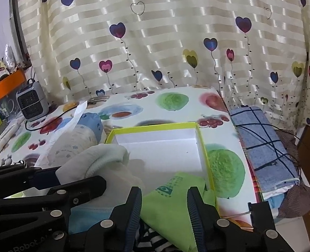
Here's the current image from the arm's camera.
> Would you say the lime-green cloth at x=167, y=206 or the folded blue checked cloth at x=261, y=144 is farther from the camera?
folded blue checked cloth
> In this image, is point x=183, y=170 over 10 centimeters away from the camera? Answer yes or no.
yes
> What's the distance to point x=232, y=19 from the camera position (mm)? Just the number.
459
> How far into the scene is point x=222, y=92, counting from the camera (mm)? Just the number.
580
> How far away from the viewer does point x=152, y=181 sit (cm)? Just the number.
22.5
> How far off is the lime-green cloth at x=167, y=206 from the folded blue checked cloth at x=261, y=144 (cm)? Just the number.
46.9
